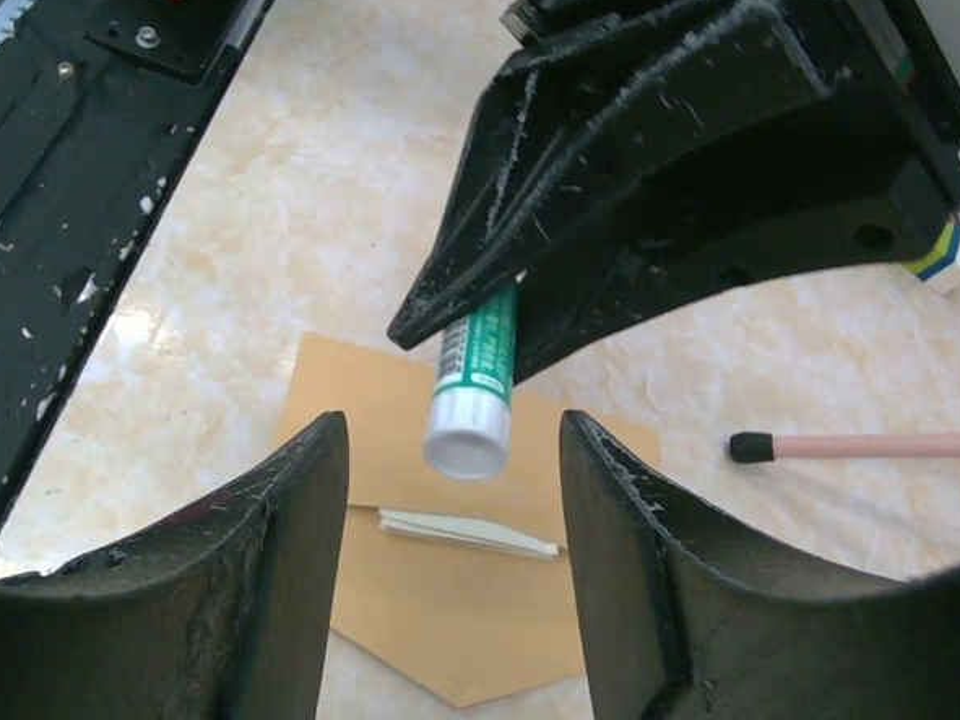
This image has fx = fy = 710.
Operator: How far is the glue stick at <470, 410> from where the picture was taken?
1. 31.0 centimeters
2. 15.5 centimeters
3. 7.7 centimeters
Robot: 2
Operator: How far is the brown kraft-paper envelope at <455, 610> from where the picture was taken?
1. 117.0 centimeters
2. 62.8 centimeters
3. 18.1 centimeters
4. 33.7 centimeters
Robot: 4
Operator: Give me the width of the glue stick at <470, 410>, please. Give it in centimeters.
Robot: 1.7 centimeters
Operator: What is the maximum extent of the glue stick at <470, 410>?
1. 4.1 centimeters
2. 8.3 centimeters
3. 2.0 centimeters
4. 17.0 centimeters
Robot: 1
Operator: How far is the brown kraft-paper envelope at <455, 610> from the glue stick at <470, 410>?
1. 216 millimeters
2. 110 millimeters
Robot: 1
